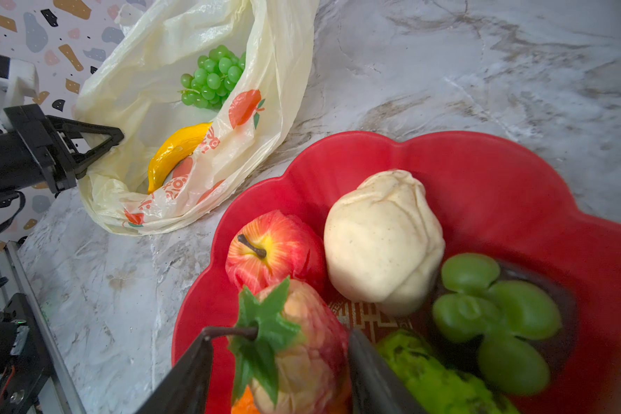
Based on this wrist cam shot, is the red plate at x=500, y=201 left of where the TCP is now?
nope
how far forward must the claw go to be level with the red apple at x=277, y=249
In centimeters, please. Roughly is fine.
5 centimeters
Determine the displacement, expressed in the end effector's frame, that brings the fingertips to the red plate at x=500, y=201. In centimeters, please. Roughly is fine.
right: 13 centimeters, up: 3 centimeters, forward: 6 centimeters
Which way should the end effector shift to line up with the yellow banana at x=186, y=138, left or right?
left
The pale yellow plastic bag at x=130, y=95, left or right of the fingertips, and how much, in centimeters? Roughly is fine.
left: 21 centimeters
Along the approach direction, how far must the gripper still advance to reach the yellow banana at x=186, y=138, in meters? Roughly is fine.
0.27 meters
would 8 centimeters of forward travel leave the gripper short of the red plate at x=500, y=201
nope
